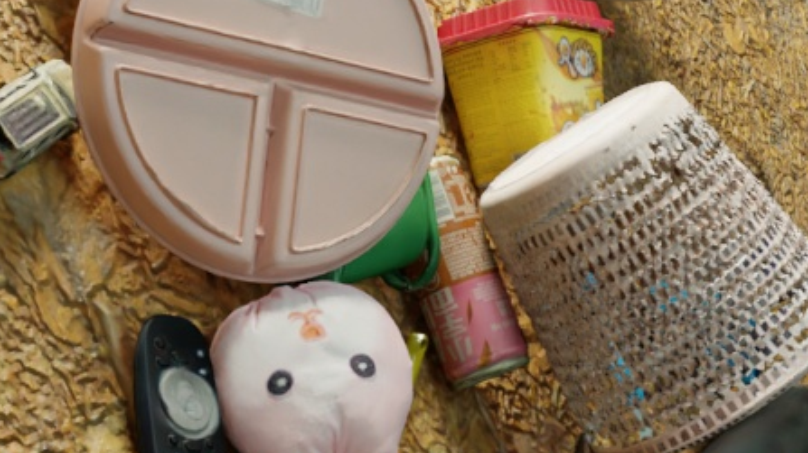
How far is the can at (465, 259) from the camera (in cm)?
109.0
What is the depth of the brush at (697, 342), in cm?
131.9
